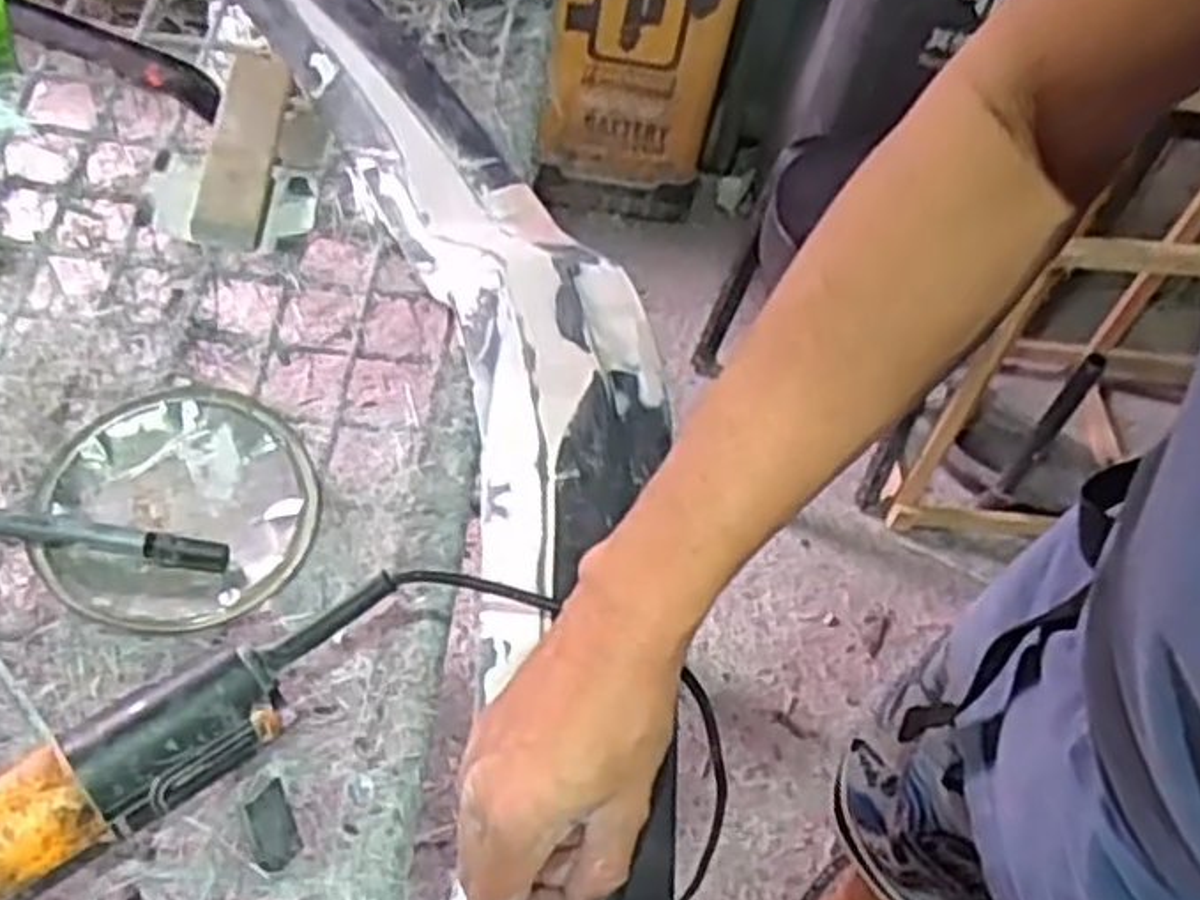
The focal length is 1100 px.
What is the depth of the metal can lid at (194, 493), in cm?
60.9
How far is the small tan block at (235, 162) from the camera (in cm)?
74.9
